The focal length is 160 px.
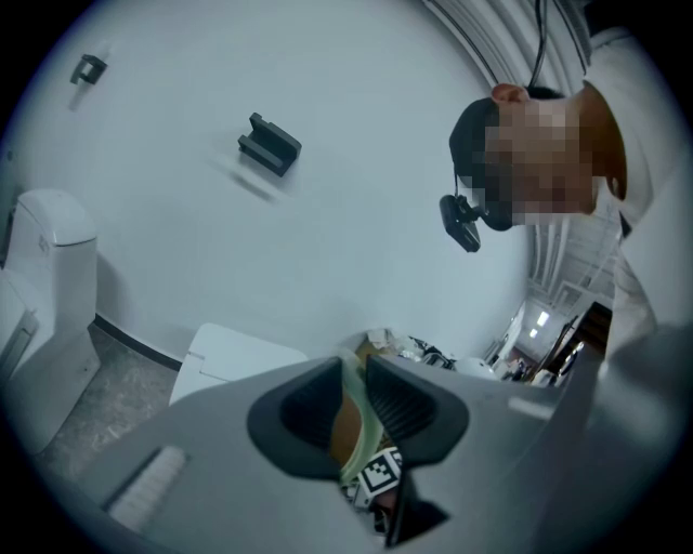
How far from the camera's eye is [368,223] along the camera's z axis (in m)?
0.638

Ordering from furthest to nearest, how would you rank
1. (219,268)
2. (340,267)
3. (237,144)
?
(340,267), (219,268), (237,144)

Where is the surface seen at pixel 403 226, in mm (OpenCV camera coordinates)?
(245, -236, 705)

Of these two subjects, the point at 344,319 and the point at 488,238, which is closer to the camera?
the point at 344,319

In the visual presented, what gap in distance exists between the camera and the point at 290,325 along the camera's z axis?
670 millimetres

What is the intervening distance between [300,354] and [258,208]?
0.560 metres

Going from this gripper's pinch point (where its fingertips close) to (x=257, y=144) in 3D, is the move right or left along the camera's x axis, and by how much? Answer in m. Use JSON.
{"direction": "left", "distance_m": 0.258}

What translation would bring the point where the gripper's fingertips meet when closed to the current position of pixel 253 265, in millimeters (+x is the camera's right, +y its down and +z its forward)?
(-347, -98, 418)

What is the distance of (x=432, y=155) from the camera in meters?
0.625

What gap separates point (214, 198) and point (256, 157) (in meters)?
0.184

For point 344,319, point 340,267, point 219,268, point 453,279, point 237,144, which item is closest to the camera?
point 237,144

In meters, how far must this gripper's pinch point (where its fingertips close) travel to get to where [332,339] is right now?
0.732

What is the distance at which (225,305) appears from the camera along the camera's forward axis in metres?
0.531

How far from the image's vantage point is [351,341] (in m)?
0.845

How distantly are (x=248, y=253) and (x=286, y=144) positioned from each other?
366 mm

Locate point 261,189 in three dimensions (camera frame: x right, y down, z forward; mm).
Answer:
(-284, -286, 452)

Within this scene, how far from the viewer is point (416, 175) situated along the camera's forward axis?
636mm

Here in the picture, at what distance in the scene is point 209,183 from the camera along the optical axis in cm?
37.6

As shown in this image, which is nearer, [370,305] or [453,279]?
[370,305]

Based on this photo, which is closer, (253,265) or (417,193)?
(253,265)

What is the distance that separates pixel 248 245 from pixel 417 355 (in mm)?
930

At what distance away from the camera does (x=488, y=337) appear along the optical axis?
2112mm

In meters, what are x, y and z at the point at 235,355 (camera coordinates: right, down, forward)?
(-0.347, 0.236, 0.411)

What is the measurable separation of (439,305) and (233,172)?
129.9cm

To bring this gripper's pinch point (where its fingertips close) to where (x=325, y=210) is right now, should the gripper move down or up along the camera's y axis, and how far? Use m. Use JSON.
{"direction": "up", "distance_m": 0.297}

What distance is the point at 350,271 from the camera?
2.242 feet

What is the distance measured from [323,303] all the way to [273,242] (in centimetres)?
32.2
